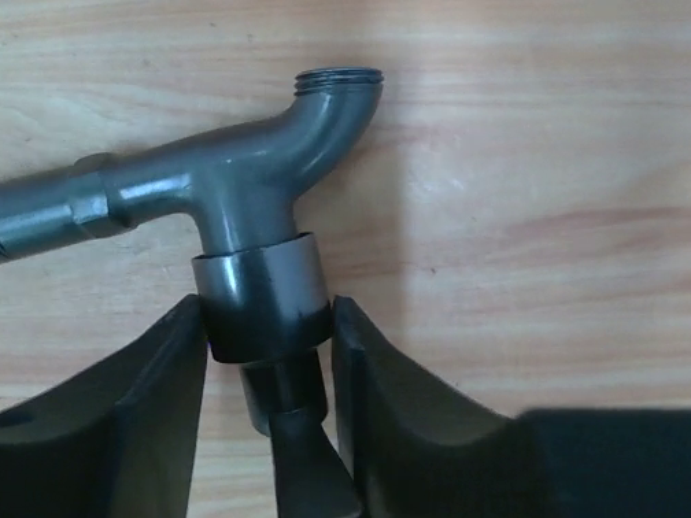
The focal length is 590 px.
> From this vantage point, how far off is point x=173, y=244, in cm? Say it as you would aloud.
Fifteen centimetres.
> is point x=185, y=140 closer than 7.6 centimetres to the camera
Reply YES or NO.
NO.
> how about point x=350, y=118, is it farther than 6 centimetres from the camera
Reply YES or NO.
YES.
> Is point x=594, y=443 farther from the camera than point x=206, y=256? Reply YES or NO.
NO.
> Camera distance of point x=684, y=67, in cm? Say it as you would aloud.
Fourteen centimetres.
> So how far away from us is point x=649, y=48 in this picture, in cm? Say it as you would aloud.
Fourteen centimetres.
